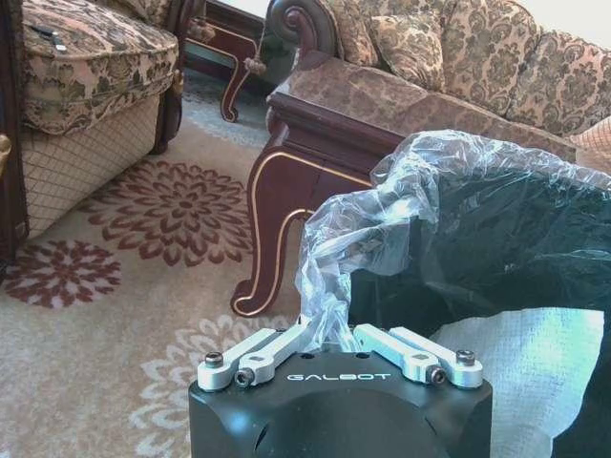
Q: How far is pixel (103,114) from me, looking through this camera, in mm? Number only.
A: 782
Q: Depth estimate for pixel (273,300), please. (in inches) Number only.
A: 32.7
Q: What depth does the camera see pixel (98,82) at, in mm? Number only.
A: 717
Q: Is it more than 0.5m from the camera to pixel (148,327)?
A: yes
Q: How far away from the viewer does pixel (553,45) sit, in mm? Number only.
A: 2046
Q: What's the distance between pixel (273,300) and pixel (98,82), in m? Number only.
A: 0.557
